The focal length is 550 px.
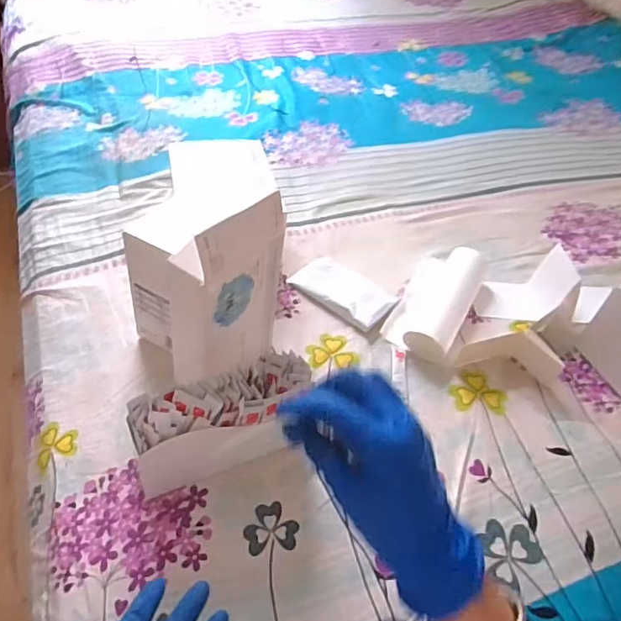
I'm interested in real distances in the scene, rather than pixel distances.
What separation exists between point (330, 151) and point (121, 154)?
366mm

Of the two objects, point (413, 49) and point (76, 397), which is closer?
point (76, 397)

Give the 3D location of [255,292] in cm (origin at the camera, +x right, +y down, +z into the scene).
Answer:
(-5.4, -1.7, 53.0)

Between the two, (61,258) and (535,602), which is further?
(61,258)

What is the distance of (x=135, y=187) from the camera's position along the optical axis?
2.776 feet

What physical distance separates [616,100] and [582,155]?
0.302m

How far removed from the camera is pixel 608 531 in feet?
1.791

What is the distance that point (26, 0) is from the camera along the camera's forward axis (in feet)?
4.395

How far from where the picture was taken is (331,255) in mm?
796

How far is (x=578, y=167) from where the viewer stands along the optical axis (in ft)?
3.472

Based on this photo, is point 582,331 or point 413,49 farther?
point 413,49

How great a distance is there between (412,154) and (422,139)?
0.081m

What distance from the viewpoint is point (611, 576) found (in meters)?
0.528

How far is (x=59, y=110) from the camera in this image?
3.342 feet

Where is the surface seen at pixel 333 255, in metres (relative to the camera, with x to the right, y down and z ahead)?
(0.030, -0.078, 0.795)

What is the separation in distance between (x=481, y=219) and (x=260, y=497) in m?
0.581

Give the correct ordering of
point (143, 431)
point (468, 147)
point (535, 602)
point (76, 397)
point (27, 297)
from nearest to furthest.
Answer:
point (143, 431) < point (535, 602) < point (76, 397) < point (27, 297) < point (468, 147)

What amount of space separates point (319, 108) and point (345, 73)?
0.208 metres

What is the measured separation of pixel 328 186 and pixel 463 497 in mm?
544

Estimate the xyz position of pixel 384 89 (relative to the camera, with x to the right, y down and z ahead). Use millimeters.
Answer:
(159, -486, 1234)

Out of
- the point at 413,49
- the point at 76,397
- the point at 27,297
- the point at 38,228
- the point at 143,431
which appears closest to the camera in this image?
the point at 143,431

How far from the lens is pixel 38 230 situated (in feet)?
2.581

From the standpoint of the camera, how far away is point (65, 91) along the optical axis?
1.068 meters
